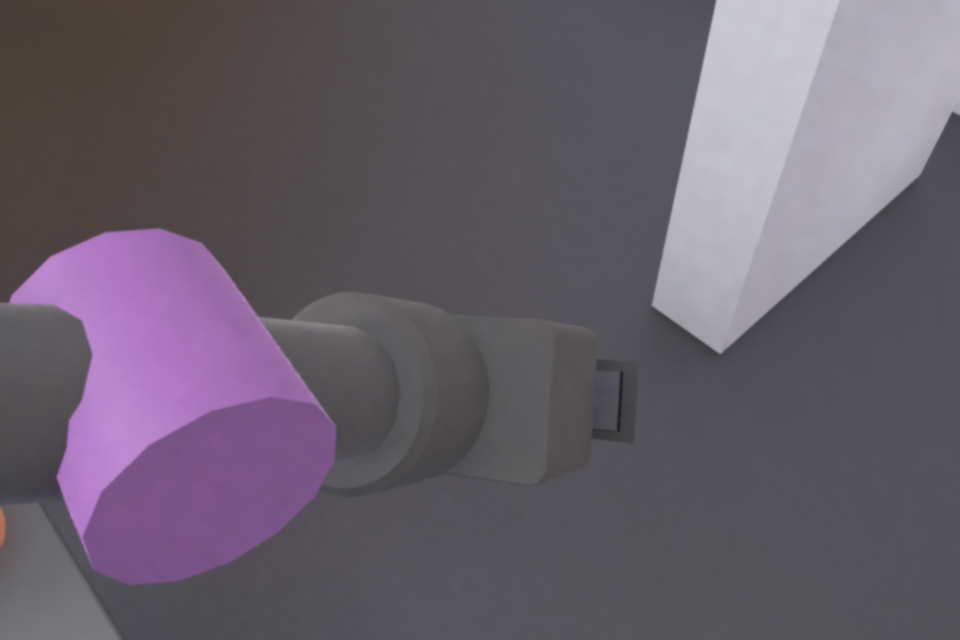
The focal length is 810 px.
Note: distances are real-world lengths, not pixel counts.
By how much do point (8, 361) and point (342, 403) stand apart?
0.081m

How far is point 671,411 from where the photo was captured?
1.493 m

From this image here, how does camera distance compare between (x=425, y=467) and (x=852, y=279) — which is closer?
(x=425, y=467)

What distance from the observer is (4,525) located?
0.695m

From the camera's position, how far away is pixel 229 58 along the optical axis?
2.269 meters

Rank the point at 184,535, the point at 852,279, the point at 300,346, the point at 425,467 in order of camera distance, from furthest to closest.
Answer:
the point at 852,279, the point at 425,467, the point at 300,346, the point at 184,535

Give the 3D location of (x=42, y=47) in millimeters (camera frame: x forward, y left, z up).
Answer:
(2330, 1258, 783)

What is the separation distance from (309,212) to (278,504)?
1.735 meters

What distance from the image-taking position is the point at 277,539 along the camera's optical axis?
1.354 metres

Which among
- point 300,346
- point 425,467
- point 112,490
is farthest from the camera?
point 425,467

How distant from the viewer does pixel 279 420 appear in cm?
16.4

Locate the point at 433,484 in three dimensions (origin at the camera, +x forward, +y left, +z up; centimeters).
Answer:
(141.1, 8.1, -28.6)

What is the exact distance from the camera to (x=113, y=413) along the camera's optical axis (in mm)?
152

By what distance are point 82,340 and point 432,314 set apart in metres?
0.121

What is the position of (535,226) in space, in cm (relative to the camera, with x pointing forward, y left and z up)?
(181.1, -12.4, 20.9)

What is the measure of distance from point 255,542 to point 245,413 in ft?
0.154

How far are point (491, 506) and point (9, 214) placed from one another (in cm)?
134.3

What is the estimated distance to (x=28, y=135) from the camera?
2070mm

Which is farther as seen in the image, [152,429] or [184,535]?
[184,535]

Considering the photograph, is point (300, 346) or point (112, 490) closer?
point (112, 490)

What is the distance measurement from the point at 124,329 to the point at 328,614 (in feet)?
3.975

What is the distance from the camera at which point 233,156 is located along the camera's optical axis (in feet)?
6.545

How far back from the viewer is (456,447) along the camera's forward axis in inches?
10.28
